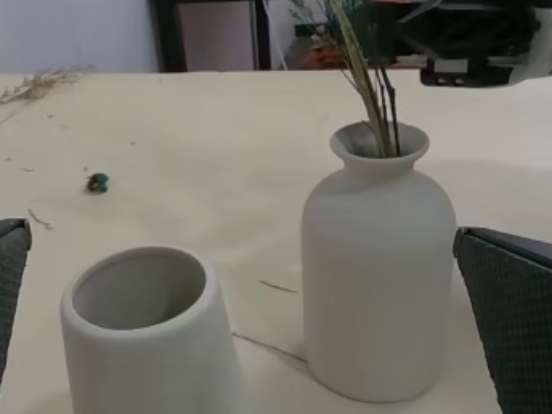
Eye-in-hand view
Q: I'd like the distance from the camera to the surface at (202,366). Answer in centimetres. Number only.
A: 21.2
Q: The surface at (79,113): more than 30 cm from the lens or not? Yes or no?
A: Yes
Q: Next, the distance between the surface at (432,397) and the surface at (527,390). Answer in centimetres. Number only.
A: 25.1
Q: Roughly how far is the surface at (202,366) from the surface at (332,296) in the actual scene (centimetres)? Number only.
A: 10.2
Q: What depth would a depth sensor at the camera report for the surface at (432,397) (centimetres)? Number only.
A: 32.4
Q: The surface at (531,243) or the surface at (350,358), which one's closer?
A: surface at (531,243)
